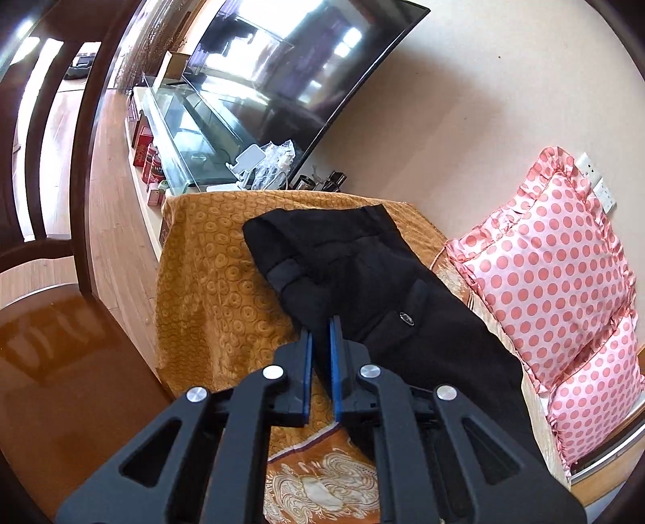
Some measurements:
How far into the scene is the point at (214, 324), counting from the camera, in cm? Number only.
16.3

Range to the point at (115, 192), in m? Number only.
0.906

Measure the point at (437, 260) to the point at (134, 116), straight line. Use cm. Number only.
166.5

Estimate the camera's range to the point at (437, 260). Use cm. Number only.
41.4

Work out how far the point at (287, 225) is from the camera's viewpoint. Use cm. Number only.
14.4

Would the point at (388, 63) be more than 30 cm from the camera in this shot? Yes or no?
yes

